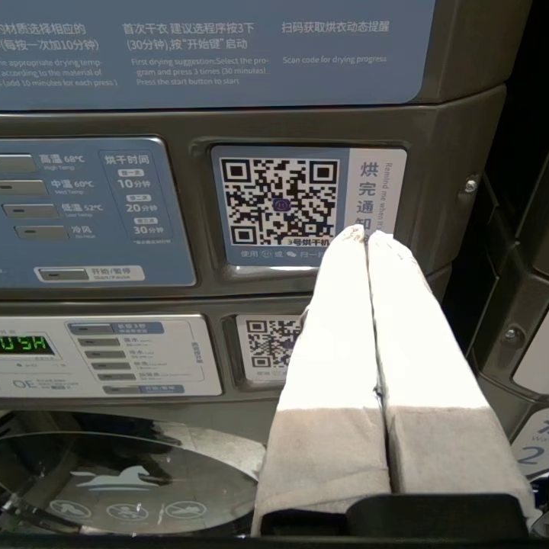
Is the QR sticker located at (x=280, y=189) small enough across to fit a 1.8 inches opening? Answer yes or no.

No.

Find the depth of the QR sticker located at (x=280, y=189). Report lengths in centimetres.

Its depth is about 26.5 centimetres.

